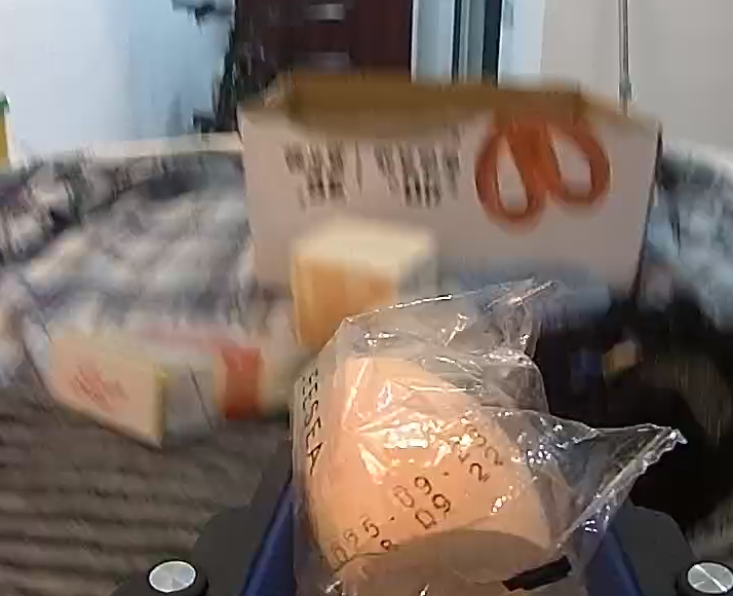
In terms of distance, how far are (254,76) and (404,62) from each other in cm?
194.5

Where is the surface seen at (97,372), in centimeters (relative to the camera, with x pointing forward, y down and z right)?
(18.4, 2.3, -8.5)

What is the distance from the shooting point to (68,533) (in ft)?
0.47

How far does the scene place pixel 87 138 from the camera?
1592 mm

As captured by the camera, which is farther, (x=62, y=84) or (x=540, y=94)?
(x=62, y=84)

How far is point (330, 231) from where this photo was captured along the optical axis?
279 mm

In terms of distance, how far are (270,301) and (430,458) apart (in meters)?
0.24

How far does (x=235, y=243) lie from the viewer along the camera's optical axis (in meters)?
0.41

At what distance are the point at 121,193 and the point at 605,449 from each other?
1.466 feet

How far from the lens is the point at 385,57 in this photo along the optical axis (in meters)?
4.10

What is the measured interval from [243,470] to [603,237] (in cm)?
22.1

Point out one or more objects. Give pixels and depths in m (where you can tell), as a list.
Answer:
- open cardboard box (441, 194): 0.302 m
- yellow box (360, 267): 0.253 m
- clear plastic bag (430, 461)

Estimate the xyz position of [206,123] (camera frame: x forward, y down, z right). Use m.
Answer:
(2.570, -0.734, -0.692)

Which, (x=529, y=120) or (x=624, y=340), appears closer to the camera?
(x=624, y=340)

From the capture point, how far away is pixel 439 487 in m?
0.09

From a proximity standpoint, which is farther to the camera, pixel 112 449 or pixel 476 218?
pixel 476 218

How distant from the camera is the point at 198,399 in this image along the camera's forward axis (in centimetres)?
18.7

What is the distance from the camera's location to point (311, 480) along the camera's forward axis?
0.10 m
